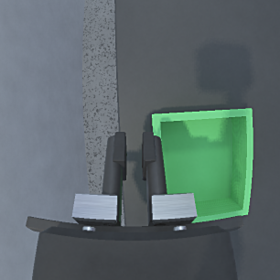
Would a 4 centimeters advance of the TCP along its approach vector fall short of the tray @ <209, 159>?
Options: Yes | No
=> No
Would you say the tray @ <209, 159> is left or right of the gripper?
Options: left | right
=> right
